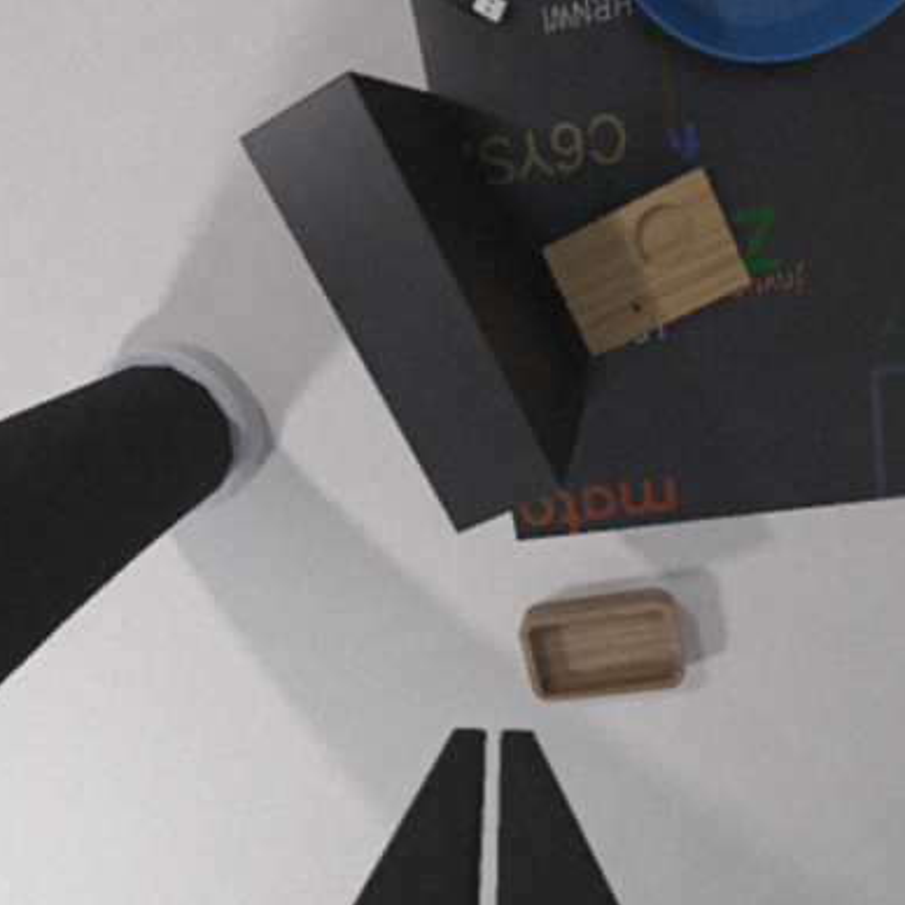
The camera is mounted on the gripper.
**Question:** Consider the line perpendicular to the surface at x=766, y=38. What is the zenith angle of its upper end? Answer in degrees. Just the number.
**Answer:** 64

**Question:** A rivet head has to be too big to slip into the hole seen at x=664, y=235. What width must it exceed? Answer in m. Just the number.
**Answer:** 0.027

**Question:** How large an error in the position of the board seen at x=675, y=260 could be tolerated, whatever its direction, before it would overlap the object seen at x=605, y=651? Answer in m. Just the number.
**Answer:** 0.126

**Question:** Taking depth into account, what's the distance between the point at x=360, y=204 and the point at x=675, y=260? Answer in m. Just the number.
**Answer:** 0.161

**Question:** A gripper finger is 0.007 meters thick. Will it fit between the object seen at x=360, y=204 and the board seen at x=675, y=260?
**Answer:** yes

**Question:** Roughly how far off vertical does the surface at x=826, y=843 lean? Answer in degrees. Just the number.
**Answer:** 90

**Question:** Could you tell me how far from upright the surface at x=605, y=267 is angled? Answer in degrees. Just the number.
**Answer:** 90

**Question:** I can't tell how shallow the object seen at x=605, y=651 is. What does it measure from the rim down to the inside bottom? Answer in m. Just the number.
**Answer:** 0.013

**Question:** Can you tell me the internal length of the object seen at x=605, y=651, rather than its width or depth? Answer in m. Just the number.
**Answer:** 0.072

